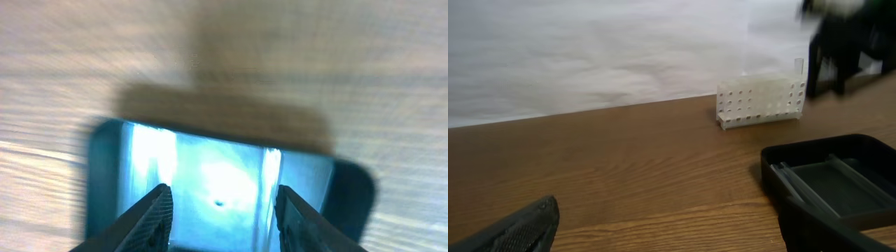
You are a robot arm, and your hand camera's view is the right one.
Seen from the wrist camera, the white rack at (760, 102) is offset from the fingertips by 18.0 centimetres right.
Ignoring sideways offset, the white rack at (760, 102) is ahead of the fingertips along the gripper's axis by 37.5 centimetres.
